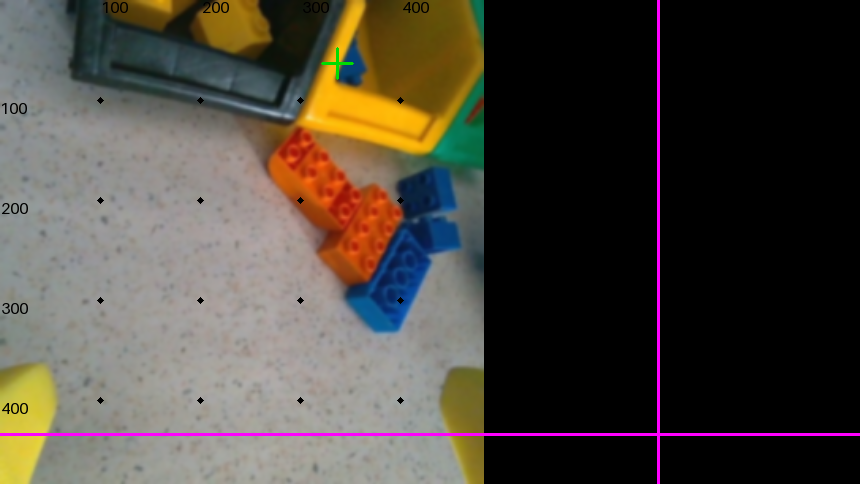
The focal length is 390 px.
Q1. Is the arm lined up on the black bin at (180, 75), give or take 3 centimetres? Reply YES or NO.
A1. NO

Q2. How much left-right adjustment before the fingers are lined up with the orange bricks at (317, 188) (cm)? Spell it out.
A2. right four centimetres

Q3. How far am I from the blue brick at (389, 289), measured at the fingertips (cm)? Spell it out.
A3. eighteen centimetres

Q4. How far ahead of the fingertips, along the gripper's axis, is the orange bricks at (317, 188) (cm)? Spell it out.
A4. sixteen centimetres

